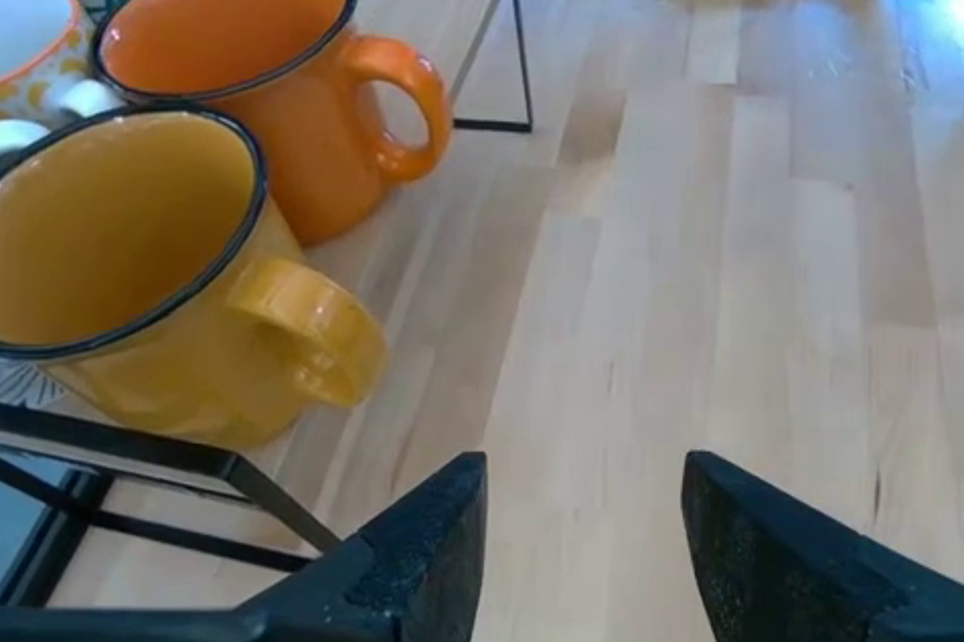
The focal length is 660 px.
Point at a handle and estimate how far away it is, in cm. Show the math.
Position in the image: (284, 292)
Opposite edges: (257, 262), (369, 390)
Span in pixels = √((369 − 257)² + (390 − 262)²) = 170 px
Physical span ≈ 5.7 cm
Distance = focal length × physical span ÷ span in pixels = 660 × 5.7 ÷ 170 = 22.1 cm
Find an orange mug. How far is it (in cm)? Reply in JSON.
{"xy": [262, 53], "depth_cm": 31.5}
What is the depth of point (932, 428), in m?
0.394
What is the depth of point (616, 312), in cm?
46.2
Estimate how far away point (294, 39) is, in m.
0.311
